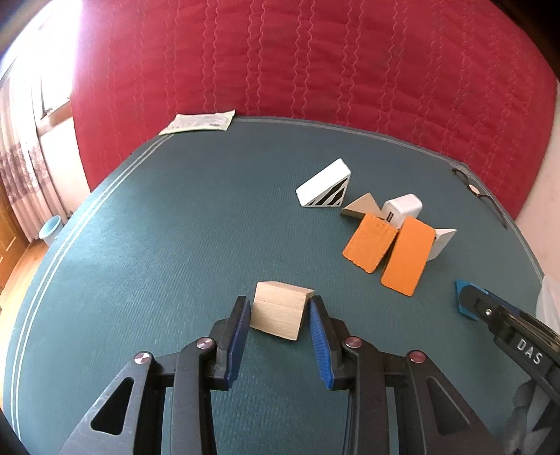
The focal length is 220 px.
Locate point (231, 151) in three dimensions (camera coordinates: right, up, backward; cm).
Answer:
(-7.2, 13.6, -28.5)

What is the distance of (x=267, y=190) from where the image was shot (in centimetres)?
22.4

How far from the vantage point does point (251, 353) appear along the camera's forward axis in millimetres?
116

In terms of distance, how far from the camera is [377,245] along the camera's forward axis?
15.3 cm

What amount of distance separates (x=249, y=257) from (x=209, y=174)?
13.7 centimetres

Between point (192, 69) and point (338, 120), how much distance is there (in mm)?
351

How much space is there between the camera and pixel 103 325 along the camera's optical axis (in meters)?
0.111

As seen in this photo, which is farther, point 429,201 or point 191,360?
point 429,201

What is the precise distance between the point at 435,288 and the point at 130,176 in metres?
0.382

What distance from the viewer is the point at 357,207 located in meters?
0.173

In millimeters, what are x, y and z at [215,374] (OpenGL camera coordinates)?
(-23, -46, -64)

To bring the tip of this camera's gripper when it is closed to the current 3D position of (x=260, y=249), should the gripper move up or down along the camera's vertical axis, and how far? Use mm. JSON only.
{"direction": "up", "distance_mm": 31}

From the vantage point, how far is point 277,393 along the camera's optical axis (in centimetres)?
10.0

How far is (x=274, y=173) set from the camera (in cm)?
24.7

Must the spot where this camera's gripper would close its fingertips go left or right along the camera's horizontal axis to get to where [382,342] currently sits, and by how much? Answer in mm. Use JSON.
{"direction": "right", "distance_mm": 68}

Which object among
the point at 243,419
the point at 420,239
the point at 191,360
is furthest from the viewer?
the point at 420,239

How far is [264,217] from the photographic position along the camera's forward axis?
0.194 metres

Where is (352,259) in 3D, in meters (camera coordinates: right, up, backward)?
(0.057, -0.011, -0.165)

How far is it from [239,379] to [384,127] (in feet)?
1.742

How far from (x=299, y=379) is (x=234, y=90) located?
50.3cm

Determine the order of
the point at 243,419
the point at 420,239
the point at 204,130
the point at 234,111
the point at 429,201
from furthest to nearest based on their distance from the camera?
the point at 234,111 → the point at 204,130 → the point at 429,201 → the point at 420,239 → the point at 243,419

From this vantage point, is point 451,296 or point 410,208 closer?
point 451,296

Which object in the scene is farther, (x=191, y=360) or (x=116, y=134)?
(x=116, y=134)

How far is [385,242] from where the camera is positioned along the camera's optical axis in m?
0.151

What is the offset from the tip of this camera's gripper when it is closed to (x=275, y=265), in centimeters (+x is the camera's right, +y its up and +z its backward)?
(-0.4, 1.9, -2.9)

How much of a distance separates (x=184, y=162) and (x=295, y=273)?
0.732 feet

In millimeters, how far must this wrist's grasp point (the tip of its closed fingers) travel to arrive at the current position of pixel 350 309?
50
